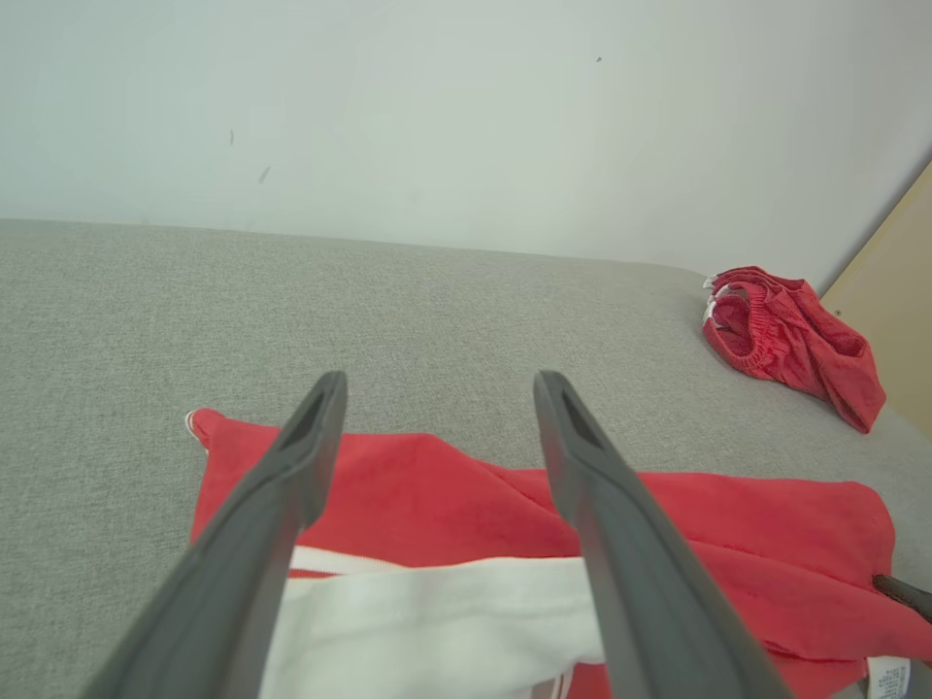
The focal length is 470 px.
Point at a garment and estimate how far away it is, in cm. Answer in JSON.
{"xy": [782, 341], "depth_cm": 39.7}
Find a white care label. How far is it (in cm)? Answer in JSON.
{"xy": [886, 668], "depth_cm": 23.2}
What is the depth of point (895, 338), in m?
0.939
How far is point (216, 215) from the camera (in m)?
0.492
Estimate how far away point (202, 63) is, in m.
0.407
